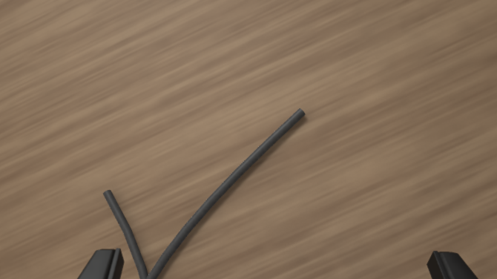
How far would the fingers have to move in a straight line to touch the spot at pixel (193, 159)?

18 cm

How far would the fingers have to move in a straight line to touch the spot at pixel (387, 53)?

22 cm

